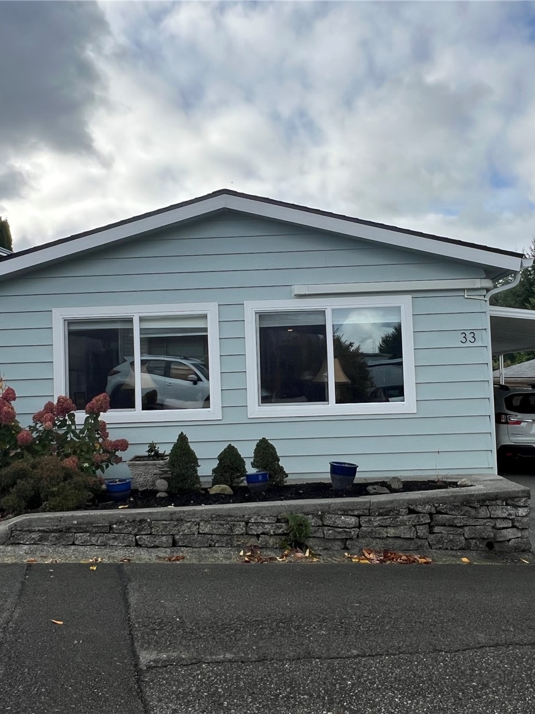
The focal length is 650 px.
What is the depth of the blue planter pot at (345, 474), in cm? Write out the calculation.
Endpoints: (343, 461), (343, 491)
Real size: about 30.7 cm
Size in pixels = 491 - 461 = 30 px
Distance = focal length * real size / size in pixels = 650 * 30.7 / 30 = 665.2 cm
